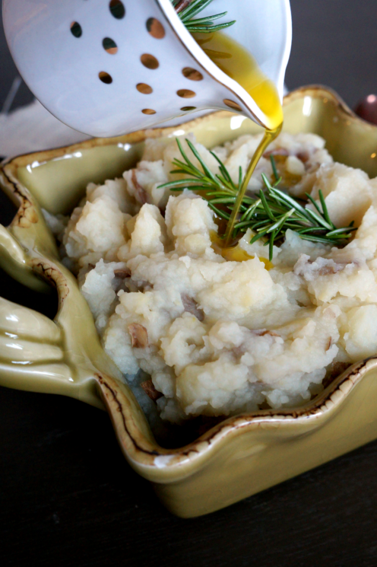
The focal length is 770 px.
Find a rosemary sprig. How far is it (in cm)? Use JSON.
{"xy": [259, 206], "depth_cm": 37.3}
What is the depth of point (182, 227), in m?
0.349
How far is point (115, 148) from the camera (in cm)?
41.6
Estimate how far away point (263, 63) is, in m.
0.342
